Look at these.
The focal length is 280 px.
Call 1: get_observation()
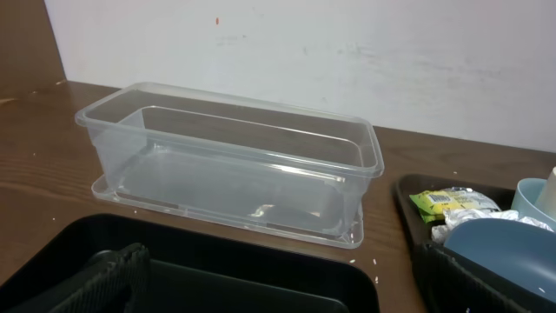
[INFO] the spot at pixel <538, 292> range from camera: 280 mm
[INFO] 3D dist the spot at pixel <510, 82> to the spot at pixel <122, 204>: 697 mm
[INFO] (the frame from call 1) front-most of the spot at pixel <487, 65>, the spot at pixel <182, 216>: The spot at pixel <182, 216>
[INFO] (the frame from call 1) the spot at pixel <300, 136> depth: 391 mm
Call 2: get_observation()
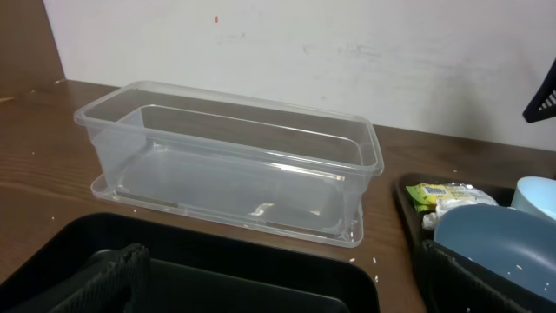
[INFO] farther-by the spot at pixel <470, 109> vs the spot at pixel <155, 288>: 326 mm
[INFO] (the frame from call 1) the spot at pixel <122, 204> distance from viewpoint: 332 mm
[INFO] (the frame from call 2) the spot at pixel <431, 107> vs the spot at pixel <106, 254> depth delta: 310 mm
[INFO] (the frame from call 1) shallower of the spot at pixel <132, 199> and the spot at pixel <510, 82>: The spot at pixel <132, 199>
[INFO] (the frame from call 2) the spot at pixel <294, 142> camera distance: 396 mm
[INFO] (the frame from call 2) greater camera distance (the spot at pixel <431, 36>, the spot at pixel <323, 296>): The spot at pixel <431, 36>
